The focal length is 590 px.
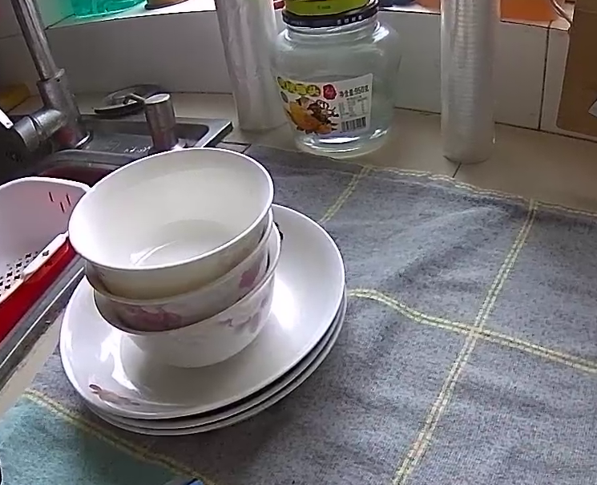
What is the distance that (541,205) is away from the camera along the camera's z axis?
44.3 cm

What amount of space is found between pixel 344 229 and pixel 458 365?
0.152m

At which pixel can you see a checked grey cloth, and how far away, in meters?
[581,374], 0.318 meters

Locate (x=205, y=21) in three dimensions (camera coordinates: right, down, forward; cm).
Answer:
(-11.3, -25.6, 65.3)

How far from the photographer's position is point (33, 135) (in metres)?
0.628

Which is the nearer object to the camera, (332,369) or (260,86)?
(332,369)

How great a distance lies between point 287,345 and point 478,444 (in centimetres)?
12.0

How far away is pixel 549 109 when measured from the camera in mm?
523

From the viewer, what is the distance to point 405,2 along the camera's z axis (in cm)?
55.0

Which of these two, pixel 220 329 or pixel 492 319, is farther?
pixel 492 319

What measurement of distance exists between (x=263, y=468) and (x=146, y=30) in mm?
577

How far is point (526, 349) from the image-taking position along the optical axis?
34.1cm

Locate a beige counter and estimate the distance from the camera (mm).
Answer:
[581,149], 507 mm

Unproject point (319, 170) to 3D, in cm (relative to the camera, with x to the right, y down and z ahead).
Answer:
(1.7, -6.3, 52.2)

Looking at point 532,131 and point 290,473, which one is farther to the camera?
point 532,131

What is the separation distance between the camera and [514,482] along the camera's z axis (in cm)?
27.4

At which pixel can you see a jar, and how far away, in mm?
[333, 86], 492 mm

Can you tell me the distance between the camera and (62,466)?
1.088ft

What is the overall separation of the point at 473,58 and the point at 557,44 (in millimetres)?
97

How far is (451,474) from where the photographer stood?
28.7 centimetres
